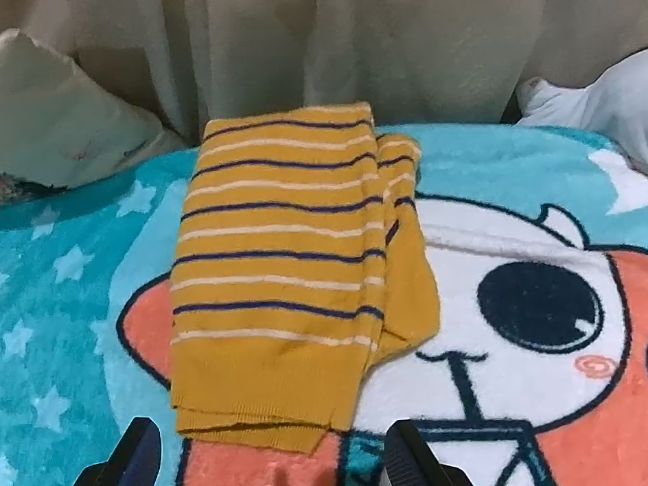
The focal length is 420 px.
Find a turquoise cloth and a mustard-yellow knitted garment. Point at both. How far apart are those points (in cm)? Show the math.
Turquoise cloth: at (56, 353), depth ≈ 37.1 cm
Mustard-yellow knitted garment: at (300, 270), depth ≈ 27.9 cm
Gap in the image plane ≈ 24.0 cm
Depth gap = 37.1 − 27.9 = 9.2 cm
Total distance = √(gap in the image plane² + depth gap²) = √(24.0² + 9.2²) = 25.7 cm
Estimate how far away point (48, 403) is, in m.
0.35
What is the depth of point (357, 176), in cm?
29.3
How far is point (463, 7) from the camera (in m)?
0.27
